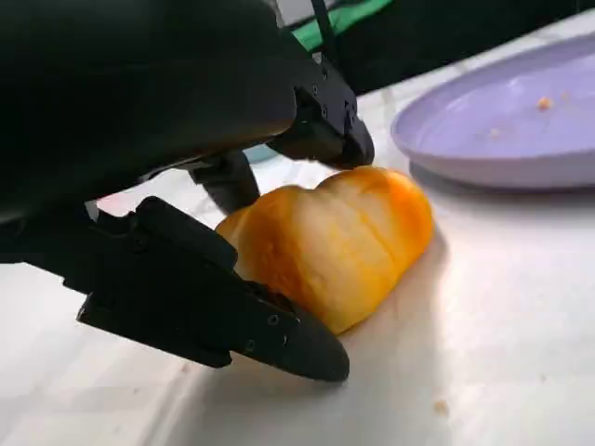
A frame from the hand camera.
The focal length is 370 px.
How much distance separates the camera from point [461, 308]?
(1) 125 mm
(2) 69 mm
1

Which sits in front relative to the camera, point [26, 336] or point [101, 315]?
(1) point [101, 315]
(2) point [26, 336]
1

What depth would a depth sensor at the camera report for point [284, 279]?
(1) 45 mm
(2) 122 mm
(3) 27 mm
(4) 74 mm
2

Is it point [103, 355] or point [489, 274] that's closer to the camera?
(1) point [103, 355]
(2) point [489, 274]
2

